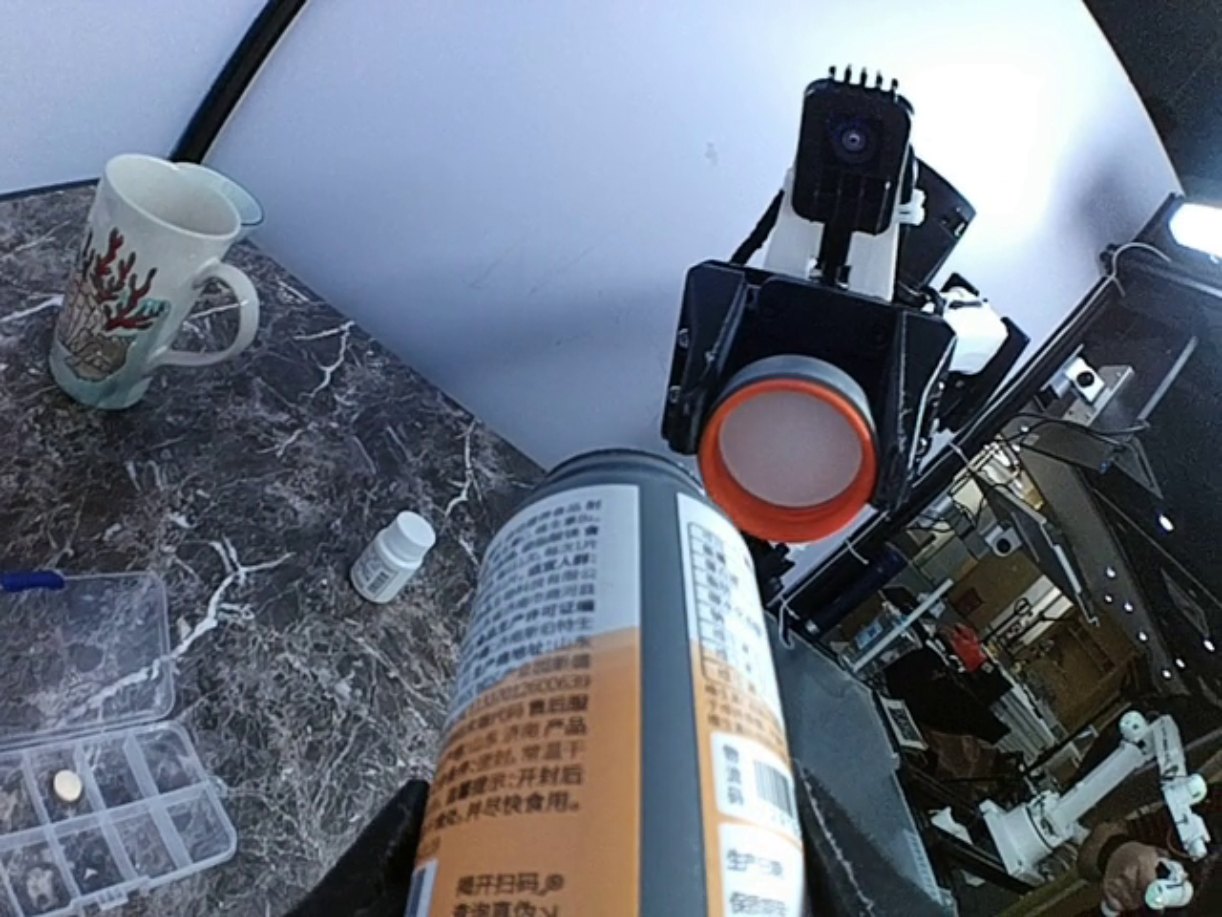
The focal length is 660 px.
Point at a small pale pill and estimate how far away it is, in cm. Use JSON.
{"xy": [65, 784], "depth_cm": 17.8}
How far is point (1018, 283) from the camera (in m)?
0.714
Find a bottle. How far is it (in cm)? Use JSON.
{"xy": [392, 558], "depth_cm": 38.6}
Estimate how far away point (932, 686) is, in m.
3.164
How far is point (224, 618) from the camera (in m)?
0.308
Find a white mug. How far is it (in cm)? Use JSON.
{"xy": [163, 230], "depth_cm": 27.3}
